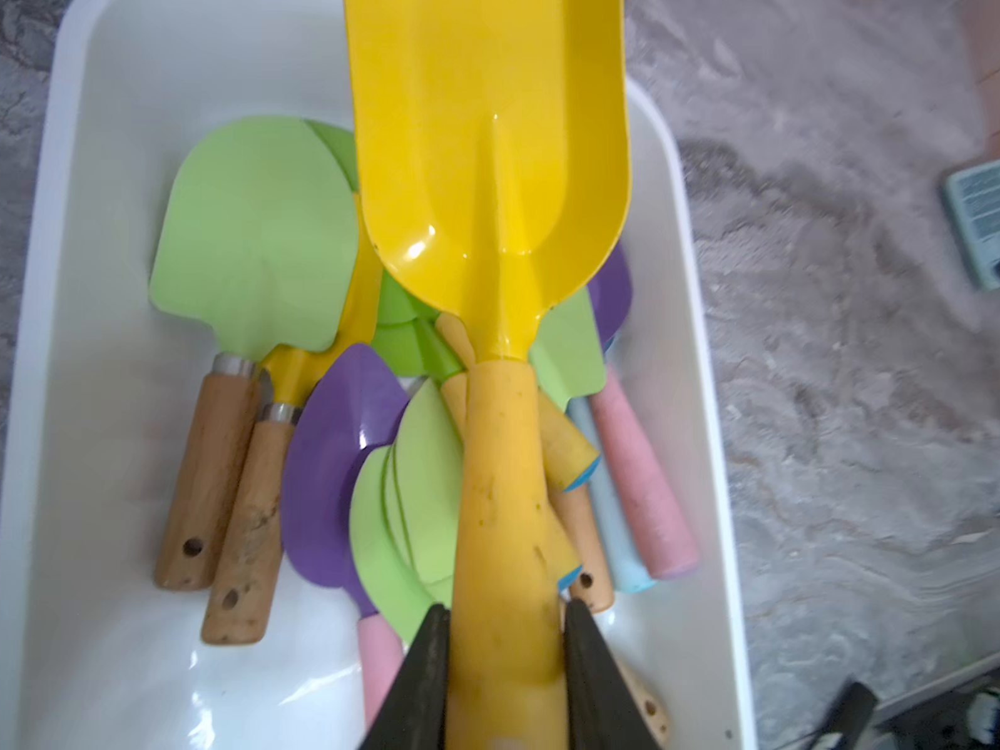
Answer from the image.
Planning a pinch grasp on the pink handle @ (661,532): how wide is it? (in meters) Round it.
0.02 m
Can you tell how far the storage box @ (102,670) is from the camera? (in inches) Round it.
5 in
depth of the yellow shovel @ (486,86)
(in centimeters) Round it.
11 cm
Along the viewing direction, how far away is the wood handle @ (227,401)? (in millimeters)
173 mm
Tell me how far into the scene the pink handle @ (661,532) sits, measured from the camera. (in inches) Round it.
7 in
